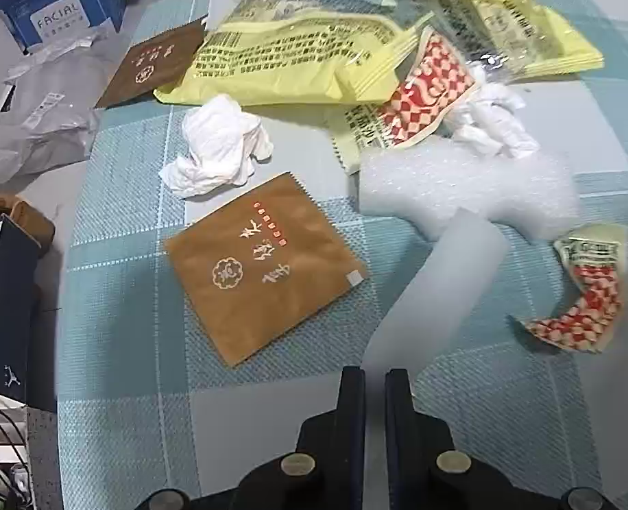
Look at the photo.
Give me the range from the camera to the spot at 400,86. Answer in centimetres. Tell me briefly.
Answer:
The spot at 400,86 is at a depth of 16.3 centimetres.
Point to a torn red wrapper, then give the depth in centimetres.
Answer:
589,290, 13.3 centimetres
